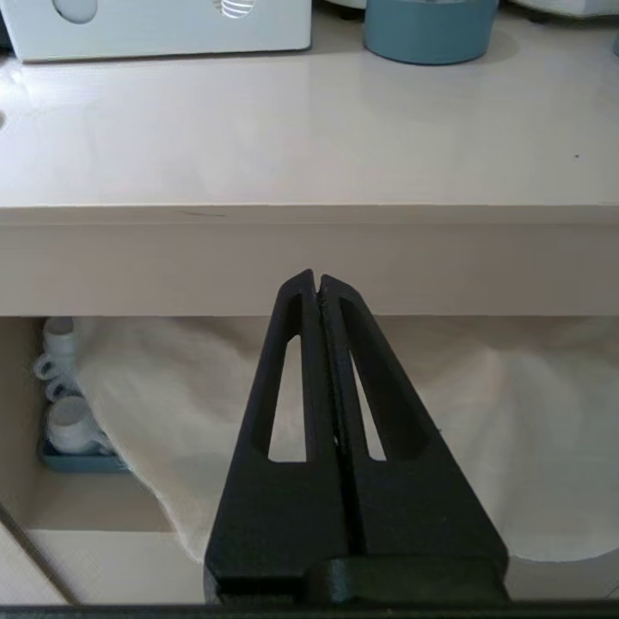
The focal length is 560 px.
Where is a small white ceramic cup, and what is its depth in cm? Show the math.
Position in the image: (75, 432)
Edge pixels: (58, 401), (84, 454)
Apparent span = sqrt((84 - 58)^2 + (454 - 401)^2) = 59 px
True span ≈ 7.8 cm
Depth = focal length * true span / apparent span = 560 * 7.8 / 59 = 74.0 cm
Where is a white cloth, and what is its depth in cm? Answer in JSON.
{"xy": [533, 383], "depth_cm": 62.6}
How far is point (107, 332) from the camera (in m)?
0.69
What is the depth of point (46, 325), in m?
0.72
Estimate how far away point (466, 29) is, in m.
0.48
